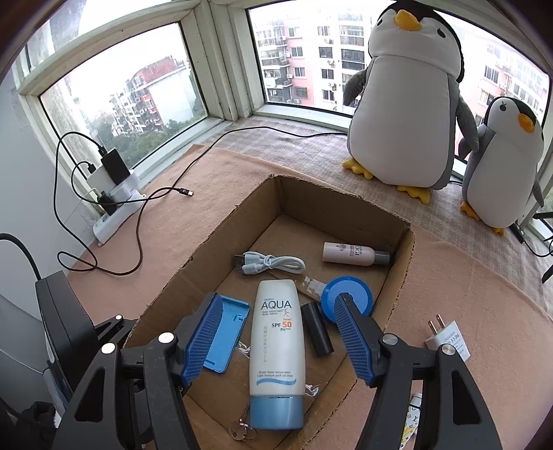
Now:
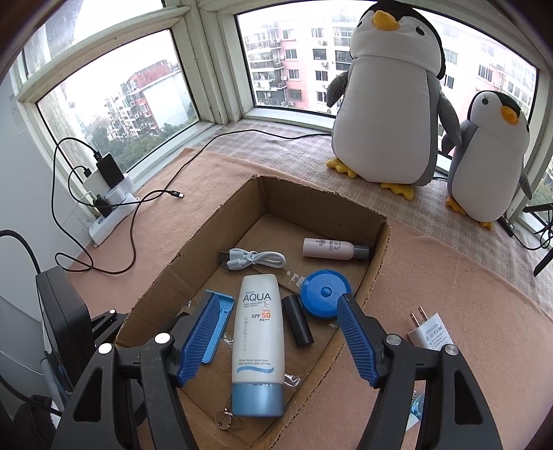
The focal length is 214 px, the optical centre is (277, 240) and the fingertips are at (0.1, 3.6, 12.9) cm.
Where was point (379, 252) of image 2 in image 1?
[402, 259]
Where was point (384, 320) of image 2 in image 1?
[402, 327]
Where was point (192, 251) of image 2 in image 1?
[205, 254]
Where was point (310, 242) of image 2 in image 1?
[331, 247]
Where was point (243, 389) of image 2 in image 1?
[263, 402]
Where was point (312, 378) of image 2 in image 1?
[335, 390]
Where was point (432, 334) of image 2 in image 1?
[449, 342]
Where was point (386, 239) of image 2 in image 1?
[411, 246]
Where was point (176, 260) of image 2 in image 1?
[188, 264]
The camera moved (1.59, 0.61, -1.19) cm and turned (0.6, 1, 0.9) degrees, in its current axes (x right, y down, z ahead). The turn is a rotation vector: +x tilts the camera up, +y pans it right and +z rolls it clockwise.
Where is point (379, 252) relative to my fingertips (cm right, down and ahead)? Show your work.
Match in image 1: (402, 259)
Lens distortion: too large to triangulate
Depth ≈ 18.1 cm
Right of the camera ≈ 9.4 cm
Down from the camera ≈ 1.1 cm
Offset = (right, down, depth) - fingertips = (9.4, 1.1, 18.1) - (0.1, 3.6, 12.9) = (9.3, -2.5, 5.2) cm
Would the fingertips close on that exact spot? no
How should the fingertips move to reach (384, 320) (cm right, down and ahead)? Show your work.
Match in image 1: (402, 327)
Lens distortion: too large to triangulate
Depth ≈ 19.1 cm
Right of the camera ≈ 11.1 cm
Down from the camera ≈ 8.2 cm
Offset = (right, down, depth) - fingertips = (11.1, 8.2, 19.1) - (0.1, 3.6, 12.9) = (11.0, 4.6, 6.2) cm
Would the fingertips close on that exact spot? no
